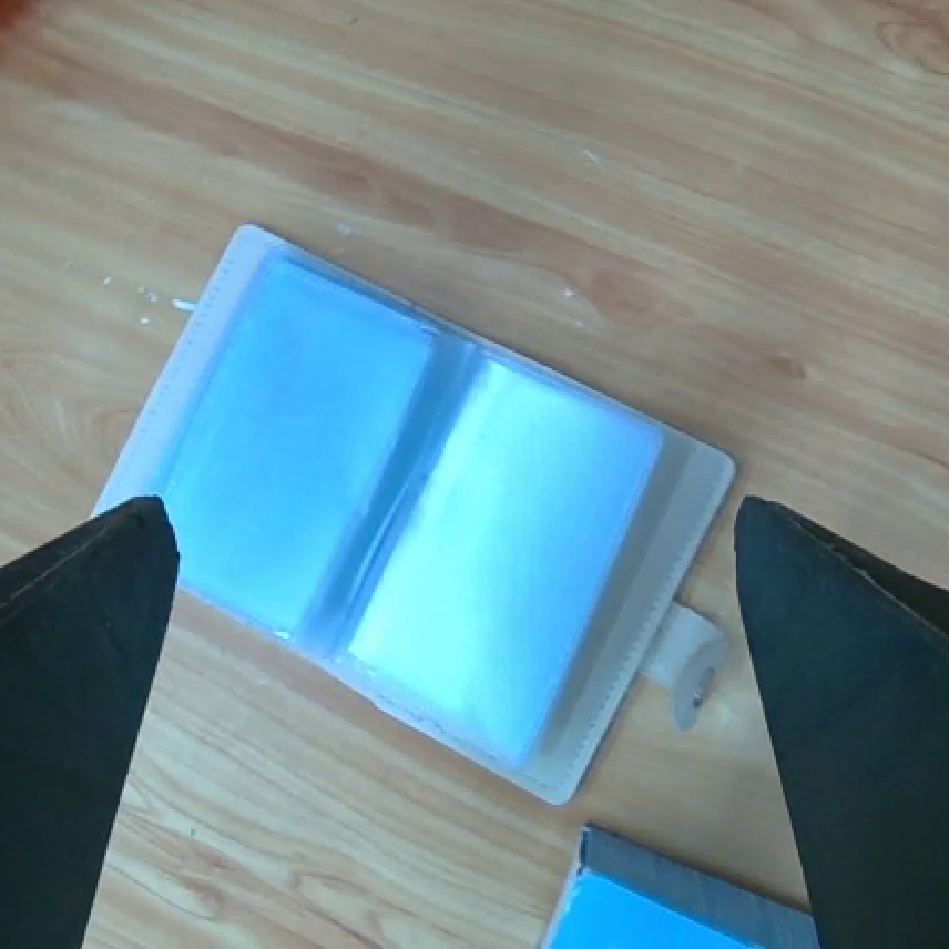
Q1. How wide must the gripper open to fit around the card holder at x=440, y=515? Tell me briefly.
A1. Close to 10.2 centimetres.

